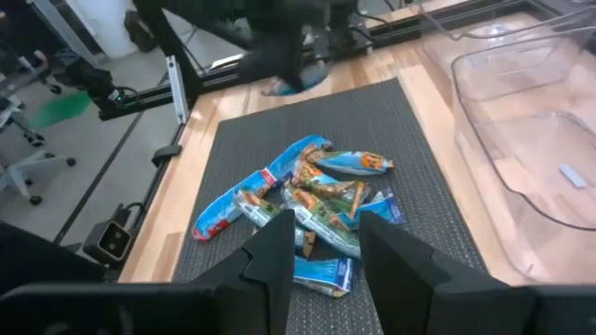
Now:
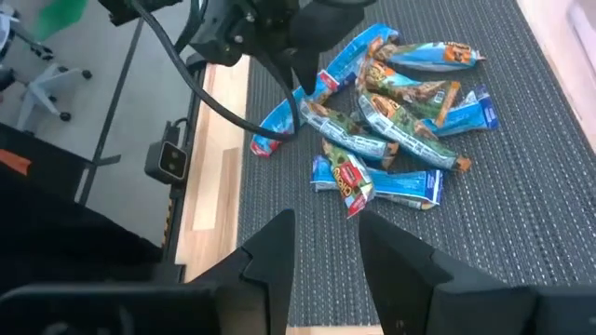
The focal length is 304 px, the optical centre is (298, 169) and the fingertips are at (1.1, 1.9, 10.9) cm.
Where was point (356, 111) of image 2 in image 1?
[284, 203]
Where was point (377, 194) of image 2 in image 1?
[295, 280]
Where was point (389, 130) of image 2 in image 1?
[308, 221]
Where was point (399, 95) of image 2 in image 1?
[321, 191]
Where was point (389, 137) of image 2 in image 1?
[308, 226]
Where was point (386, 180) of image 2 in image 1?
[304, 267]
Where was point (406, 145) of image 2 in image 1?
[321, 234]
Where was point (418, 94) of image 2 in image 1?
[335, 191]
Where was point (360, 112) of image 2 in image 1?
[286, 203]
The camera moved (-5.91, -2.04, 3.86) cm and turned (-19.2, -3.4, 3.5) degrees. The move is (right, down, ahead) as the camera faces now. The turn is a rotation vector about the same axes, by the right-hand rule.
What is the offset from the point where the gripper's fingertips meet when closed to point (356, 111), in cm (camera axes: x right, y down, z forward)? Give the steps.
Match in image 1: (284, 203)
Lens distortion: small
With the camera's turn undone = (284, 203) rotated by (19.2, 3.4, -3.5) degrees = (301, 100)
Shift in x = 301 - 356 = -55 px
Pixels from centre = 301 - 298 = 3 px
Depth = (focal length · move right - pixels from centre · move ahead) / shift = (304 · (-5.91) - 3 · 3.86) / (-55) = (-1796.64 - 11.58) / (-55) = -1808.22 / (-55) = 32.9 cm
Right of the camera = (x - centre x) · depth / focal length = (356 - 298) · 32.9 / 304 = 6.3 cm
Down from the camera = (y - centre y) · depth / focal length = (111 - 169) · 32.9 / 304 = -6.3 cm
Offset = (right, down, depth) - fingertips = (6.3, -6.3, 32.9) - (1.1, 1.9, 10.9) = (5.2, -8.2, 22.0) cm
Between the fingers? no
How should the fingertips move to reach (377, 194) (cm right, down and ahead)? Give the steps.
Match in image 1: (295, 280)
Lens distortion: small
With the camera's turn undone = (295, 280) rotated by (19.2, 3.4, -3.5) degrees = (316, 173)
Shift in x = 316 - 377 = -61 px
Pixels from centre = 316 - 298 = 18 px
Depth = (focal length · move right - pixels from centre · move ahead) / shift = (304 · (-5.91) - 18 · 3.86) / (-61) = (-1796.64 - 69.48) / (-61) = -1866.12 / (-61) = 30.6 cm
Right of the camera = (x - centre x) · depth / focal length = (377 - 298) · 30.6 / 304 = 8.0 cm
Down from the camera = (y - centre y) · depth / focal length = (194 - 169) · 30.6 / 304 = 2.5 cm
Offset = (right, down, depth) - fingertips = (8.0, 2.5, 30.6) - (1.1, 1.9, 10.9) = (6.9, 0.6, 19.7) cm
Between the fingers? no
